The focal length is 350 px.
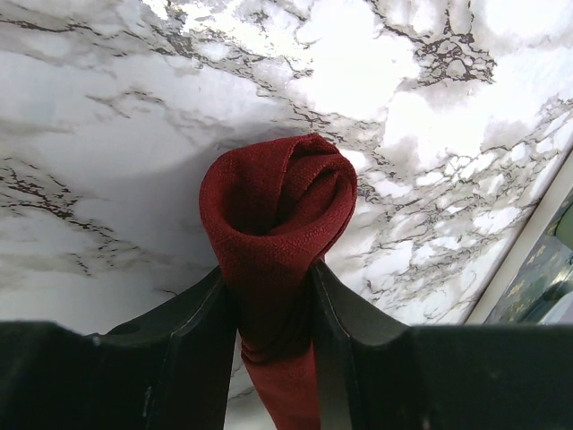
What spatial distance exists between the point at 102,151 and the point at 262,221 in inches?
2.23

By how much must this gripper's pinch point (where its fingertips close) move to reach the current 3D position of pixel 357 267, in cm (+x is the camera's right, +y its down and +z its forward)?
(4.7, 1.0, 5.8)

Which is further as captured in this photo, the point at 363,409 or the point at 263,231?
the point at 263,231

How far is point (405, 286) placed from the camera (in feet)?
0.834

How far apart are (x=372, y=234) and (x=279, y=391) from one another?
9.6cm

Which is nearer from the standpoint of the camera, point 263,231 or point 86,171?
point 86,171

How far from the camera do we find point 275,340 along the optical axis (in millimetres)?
138

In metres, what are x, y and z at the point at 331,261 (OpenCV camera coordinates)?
(0.023, 0.023, 0.190)

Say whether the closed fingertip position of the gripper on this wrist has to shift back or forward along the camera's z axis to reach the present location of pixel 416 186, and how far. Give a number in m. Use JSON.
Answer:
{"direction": "forward", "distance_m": 0.050}

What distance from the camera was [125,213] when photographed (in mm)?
115

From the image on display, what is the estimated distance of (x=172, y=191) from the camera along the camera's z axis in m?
0.120

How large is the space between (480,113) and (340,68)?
4.36 inches

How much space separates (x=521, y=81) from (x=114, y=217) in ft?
0.752

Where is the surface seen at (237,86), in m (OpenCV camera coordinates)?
(-0.017, -0.044, 0.115)

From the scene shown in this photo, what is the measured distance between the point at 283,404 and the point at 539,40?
23.9cm

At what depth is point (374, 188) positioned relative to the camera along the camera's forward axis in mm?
179

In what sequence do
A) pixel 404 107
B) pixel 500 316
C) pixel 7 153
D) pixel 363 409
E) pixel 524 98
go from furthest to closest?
pixel 500 316, pixel 524 98, pixel 404 107, pixel 7 153, pixel 363 409

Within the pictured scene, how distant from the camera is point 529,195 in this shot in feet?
0.982

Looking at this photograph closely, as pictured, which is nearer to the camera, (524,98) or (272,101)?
(272,101)

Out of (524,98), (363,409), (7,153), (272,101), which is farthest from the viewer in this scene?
(524,98)

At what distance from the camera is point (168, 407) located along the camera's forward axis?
0.208 feet

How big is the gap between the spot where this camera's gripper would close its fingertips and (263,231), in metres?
0.023

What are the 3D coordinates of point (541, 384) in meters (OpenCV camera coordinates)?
(0.022, 0.014, 0.030)

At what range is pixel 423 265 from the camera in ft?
0.833

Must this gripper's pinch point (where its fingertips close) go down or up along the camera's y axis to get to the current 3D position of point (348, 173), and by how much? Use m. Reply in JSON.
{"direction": "up", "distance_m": 0.037}

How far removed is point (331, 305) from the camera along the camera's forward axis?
0.090 m

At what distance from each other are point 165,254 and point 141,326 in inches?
2.32
